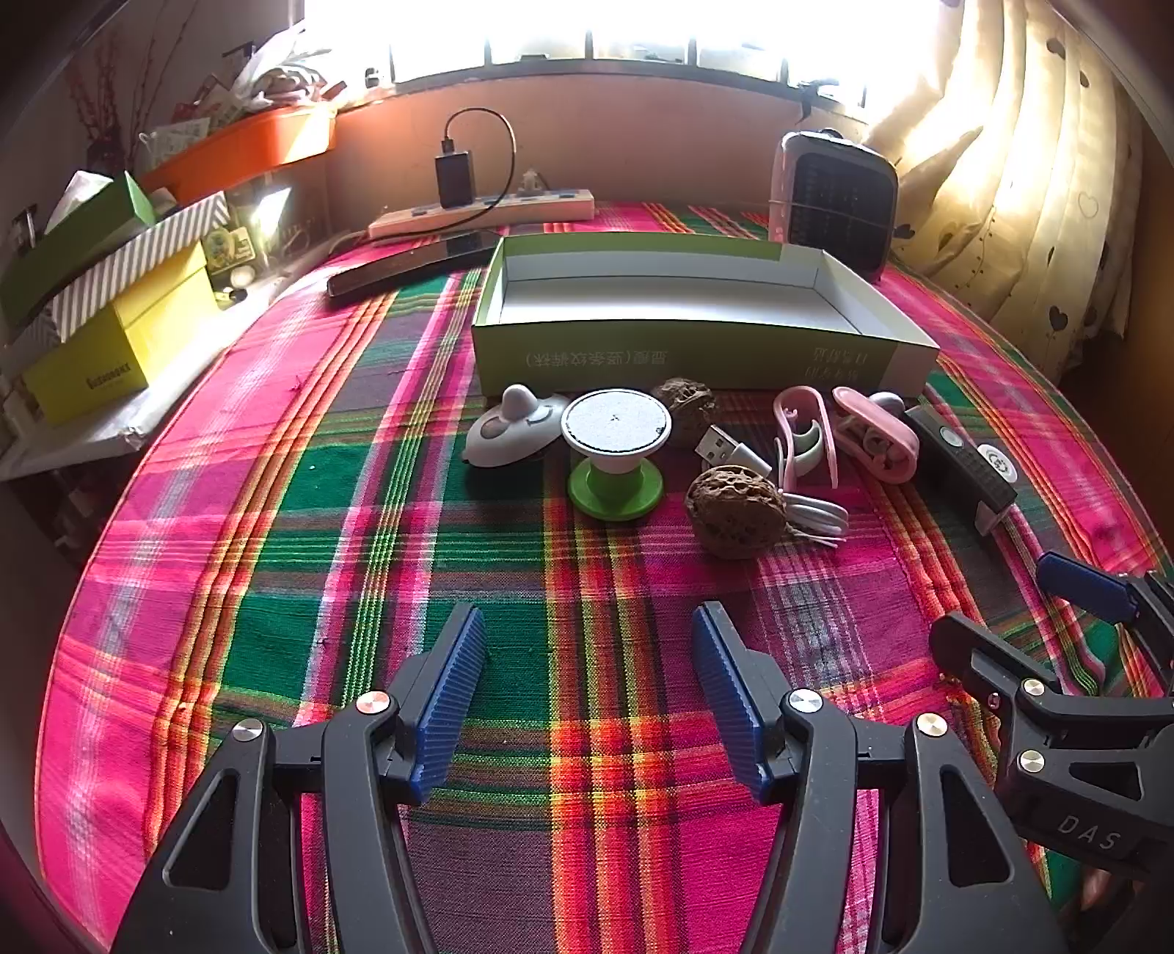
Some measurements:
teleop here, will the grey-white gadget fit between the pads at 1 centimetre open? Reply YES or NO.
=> NO
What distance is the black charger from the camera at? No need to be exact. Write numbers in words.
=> thirty-nine centimetres
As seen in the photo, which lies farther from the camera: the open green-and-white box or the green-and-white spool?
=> the open green-and-white box
